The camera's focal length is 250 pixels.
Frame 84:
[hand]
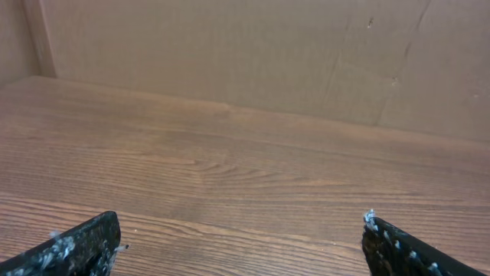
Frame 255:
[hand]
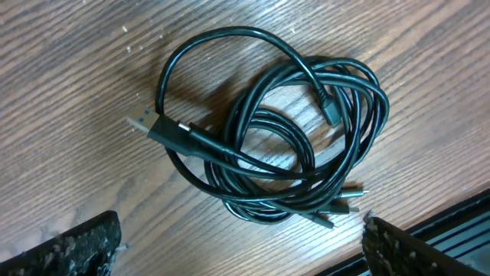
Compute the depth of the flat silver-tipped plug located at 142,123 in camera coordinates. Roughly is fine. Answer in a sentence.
Relative to the camera, the flat silver-tipped plug located at 142,123 sits at a depth of 13 centimeters.

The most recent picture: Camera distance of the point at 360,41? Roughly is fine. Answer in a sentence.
The point at 360,41 lies at roughly 16 centimeters from the camera.

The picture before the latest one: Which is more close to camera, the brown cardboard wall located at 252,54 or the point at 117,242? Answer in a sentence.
Of the brown cardboard wall located at 252,54 and the point at 117,242, the camera is closer to the point at 117,242.

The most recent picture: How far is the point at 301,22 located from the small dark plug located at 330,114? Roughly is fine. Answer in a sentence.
Measured point to point, the point at 301,22 and the small dark plug located at 330,114 are 6 centimeters apart.

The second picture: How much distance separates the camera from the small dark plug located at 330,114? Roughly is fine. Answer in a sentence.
The distance between the camera and the small dark plug located at 330,114 comes out to 17 centimeters.

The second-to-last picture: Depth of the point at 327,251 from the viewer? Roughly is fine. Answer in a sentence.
From the lens, the point at 327,251 is about 29 centimeters away.

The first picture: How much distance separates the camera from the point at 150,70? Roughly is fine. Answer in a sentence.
The distance from the camera to the point at 150,70 is 60 centimeters.

